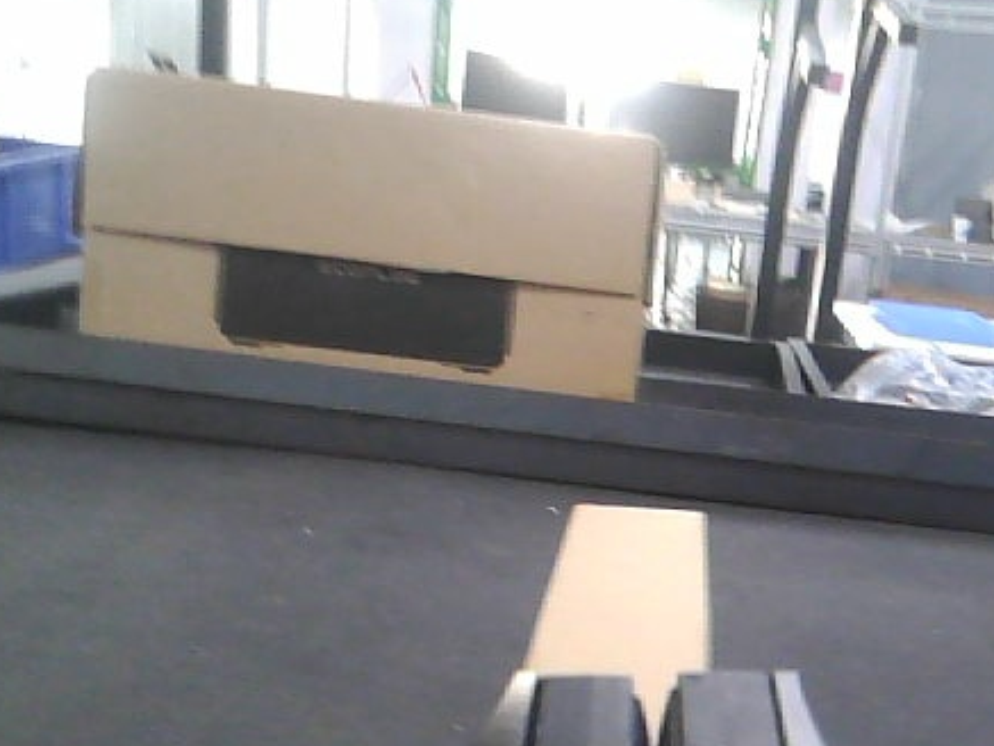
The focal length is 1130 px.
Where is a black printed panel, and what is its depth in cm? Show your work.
Location: (365, 312)
Edges: (219, 293), (511, 325)
Apparent size = √((511 - 219)² + (325 - 293)²) = 294 px
True size ≈ 24.7 cm
Distance from the camera = focal length · true size / apparent size = 1130 · 24.7 / 294 = 94.9 cm
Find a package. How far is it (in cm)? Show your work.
Location: (626, 592)
Edges: (546, 587), (711, 638)
Apparent size = √((711 - 546)² + (638 - 587)²) = 173 px
True size ≈ 5.9 cm
Distance from the camera = focal length · true size / apparent size = 1130 · 5.9 / 173 = 38.5 cm
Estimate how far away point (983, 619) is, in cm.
77.9
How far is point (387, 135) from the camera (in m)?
0.925
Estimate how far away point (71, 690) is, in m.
0.566
